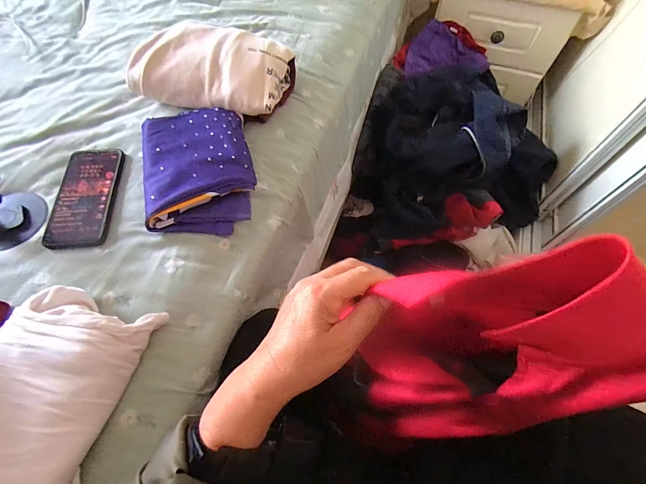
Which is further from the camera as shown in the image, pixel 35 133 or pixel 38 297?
pixel 35 133

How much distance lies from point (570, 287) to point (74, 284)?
0.48 meters

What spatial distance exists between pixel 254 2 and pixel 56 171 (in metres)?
0.56

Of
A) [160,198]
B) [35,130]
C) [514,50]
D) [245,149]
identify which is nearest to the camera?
[160,198]

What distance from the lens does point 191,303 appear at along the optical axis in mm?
395

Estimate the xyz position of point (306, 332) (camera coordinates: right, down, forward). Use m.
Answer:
(-0.012, 0.066, 0.233)

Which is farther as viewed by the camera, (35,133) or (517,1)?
(517,1)

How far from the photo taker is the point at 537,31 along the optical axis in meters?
0.91

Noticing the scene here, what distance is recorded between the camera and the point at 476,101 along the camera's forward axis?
73.0 cm

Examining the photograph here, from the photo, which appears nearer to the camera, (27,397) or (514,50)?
(27,397)

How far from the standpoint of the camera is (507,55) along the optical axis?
3.182 feet

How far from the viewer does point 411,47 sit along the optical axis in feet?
3.15

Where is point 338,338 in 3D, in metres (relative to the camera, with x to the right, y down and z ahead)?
(0.012, 0.071, 0.235)

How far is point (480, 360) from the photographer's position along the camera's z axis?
0.31m

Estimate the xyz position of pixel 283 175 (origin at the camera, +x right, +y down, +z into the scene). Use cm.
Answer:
(-6.3, -10.7, 50.9)

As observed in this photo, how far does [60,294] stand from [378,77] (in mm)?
856

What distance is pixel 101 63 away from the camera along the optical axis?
623 millimetres

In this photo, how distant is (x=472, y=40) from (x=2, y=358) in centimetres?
123.4

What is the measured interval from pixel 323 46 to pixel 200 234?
1.588 ft

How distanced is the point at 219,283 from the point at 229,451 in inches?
8.83

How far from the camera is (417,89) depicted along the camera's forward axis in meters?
0.84

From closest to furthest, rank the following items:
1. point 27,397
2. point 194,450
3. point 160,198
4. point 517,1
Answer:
point 194,450, point 27,397, point 160,198, point 517,1

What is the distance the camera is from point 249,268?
439 millimetres
